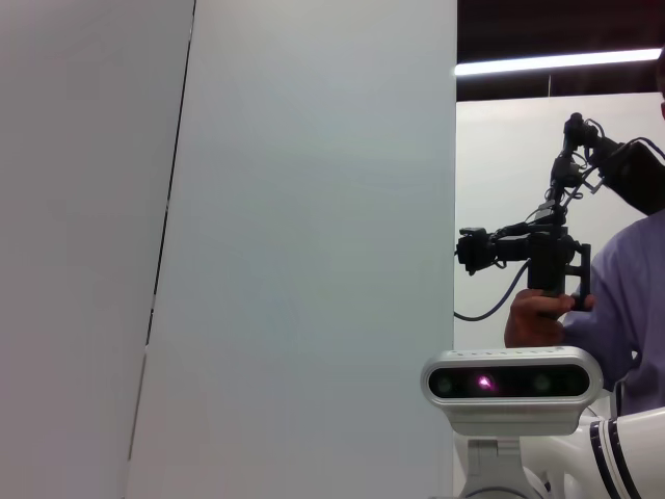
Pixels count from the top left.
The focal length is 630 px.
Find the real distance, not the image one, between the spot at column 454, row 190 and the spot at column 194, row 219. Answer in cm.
Straight line: 35.8 centimeters.

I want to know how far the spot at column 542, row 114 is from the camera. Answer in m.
Roughly 2.873 meters.

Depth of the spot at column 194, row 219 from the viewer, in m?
It's 0.880 meters away.

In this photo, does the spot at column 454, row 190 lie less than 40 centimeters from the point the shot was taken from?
No.

